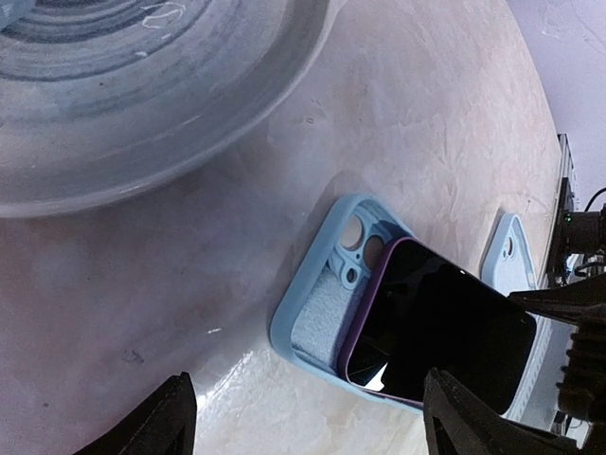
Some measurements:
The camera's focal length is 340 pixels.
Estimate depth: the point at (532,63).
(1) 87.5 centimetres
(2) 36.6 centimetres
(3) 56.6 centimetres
(2) 36.6 centimetres

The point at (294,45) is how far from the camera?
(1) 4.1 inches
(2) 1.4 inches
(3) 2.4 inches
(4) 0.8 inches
(1) 4.1 inches

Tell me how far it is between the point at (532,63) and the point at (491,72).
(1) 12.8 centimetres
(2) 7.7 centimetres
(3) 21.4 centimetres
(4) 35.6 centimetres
(3) 21.4 centimetres

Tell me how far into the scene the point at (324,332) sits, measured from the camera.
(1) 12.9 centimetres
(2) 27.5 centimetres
(1) 12.9 centimetres

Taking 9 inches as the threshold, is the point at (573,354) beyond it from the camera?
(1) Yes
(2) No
(2) No

